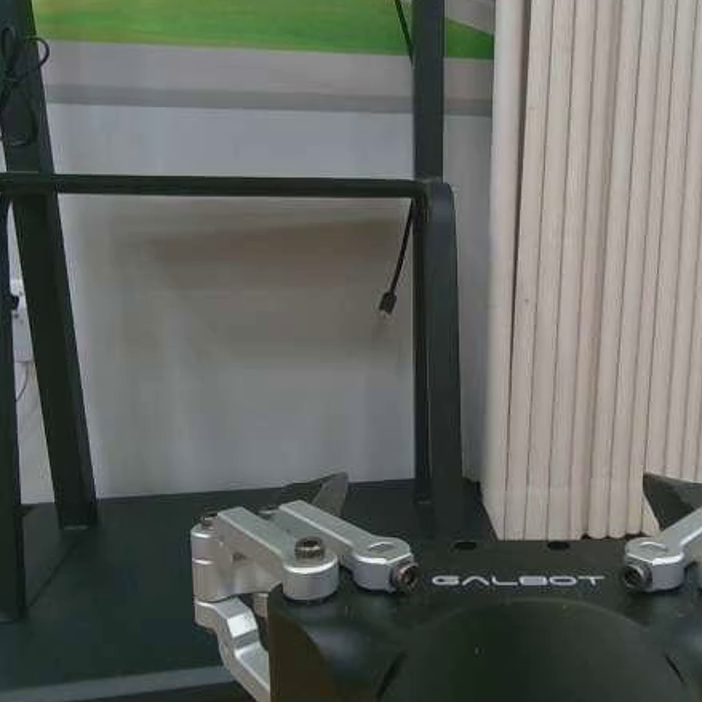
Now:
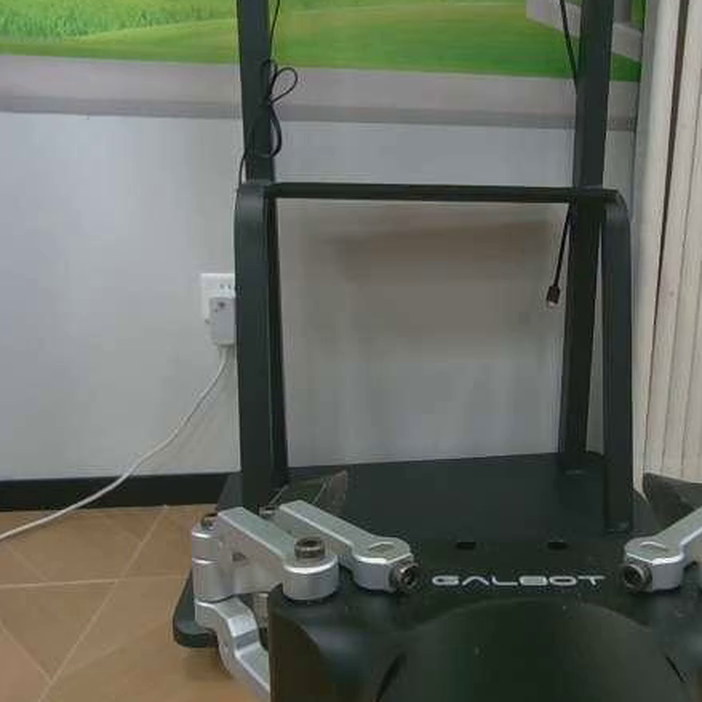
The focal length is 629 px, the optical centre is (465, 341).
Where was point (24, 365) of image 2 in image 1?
out of view
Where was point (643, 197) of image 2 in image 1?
[492, 191]
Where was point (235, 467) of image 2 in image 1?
[48, 497]
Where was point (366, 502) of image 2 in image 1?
[170, 544]
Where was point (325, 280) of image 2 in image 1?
[139, 287]
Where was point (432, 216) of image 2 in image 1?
[261, 214]
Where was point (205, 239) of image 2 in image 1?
out of view
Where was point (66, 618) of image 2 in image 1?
out of view
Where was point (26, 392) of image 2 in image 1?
out of view
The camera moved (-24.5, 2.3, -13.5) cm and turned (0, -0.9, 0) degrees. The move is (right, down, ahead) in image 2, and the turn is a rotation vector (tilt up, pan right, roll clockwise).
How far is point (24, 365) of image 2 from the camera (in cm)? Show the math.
In image 1: out of view, so can't triangulate
Depth by eye: about 108.0 cm
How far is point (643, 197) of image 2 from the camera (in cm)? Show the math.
In image 1: (492, 191)
Lens distortion: small
Without the rotation = (492, 191) rotated by (0, 0.9, 0) degrees = (502, 191)
Parallax in x = 502 - 643 = -141 px
Pixels from centre = 502 - 465 = 37 px
Depth = (focal length * move right - pixels from centre * move ahead) / parallax = (629 * (-24.5) - 37 * (-13.5)) / (-141) = (-15410.5 - (-499.5)) / (-141) = -14911 / (-141) = 105.8 cm
